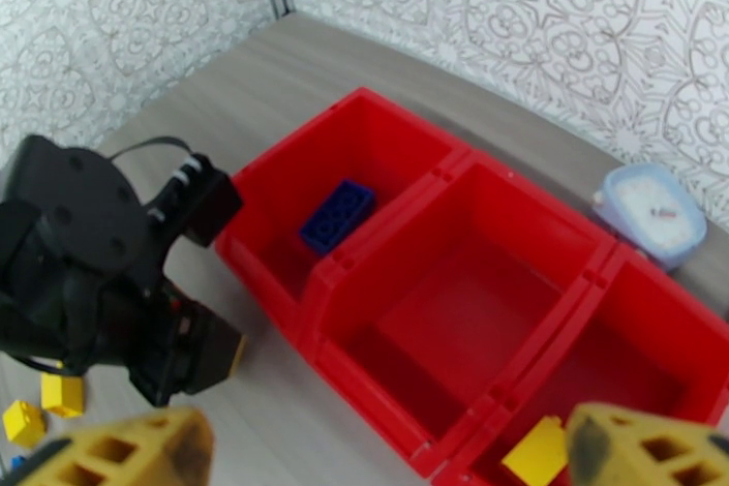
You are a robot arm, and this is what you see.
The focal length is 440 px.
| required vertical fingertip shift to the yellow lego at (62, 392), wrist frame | down by 0.166 meters |
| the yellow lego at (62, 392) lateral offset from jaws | left by 0.289 meters |
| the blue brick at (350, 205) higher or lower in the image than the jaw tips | higher |
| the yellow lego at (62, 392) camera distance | 0.260 meters |
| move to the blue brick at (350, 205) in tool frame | left by 0.038 meters; down by 0.065 meters; forward by 0.262 meters |
